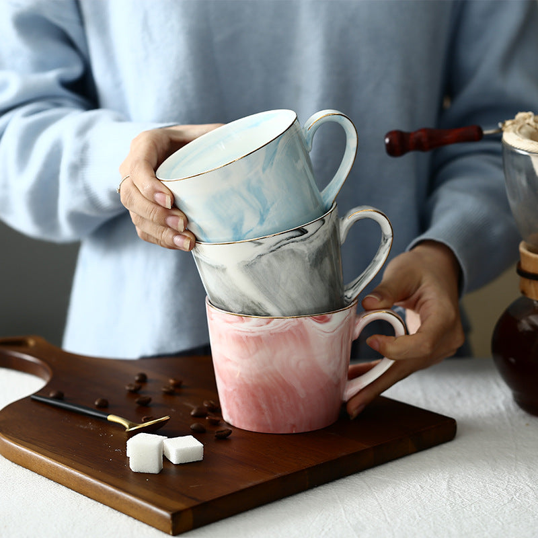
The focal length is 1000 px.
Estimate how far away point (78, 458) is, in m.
0.582
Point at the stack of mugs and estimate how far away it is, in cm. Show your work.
Position in the image: (275, 268)
Endpoints: (251, 118), (302, 430)
Size in pixels = √((302 - 251)² + (430 - 118)²) = 316 px
Real size ≈ 18.9 cm
Depth = focal length · real size / size in pixels = 1000 · 18.9 / 316 = 59.8 cm
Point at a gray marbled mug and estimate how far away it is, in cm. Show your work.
Position in the image: (289, 267)
Endpoints: (204, 285), (391, 245)
Size in pixels = √((391 - 204)² + (285 - 245)²) = 191 px
Real size ≈ 11.4 cm
Depth = focal length · real size / size in pixels = 1000 · 11.4 / 191 = 59.7 cm
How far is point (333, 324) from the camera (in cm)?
60.1
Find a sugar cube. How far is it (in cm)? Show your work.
Position in the image: (145, 452)
Endpoints: (145, 472), (146, 433)
Size in pixels = √((146 - 145)² + (472 - 433)²) = 39 px
Real size ≈ 2.2 cm
Depth = focal length · real size / size in pixels = 1000 · 2.2 / 39 = 56.4 cm
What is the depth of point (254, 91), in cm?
82.7
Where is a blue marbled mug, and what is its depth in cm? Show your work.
Position in the image: (254, 175)
Endpoints: (175, 198), (356, 146)
Size in pixels = √((356 - 175)² + (198 - 146)²) = 188 px
Real size ≈ 10.9 cm
Depth = focal length · real size / size in pixels = 1000 · 10.9 / 188 = 58.0 cm
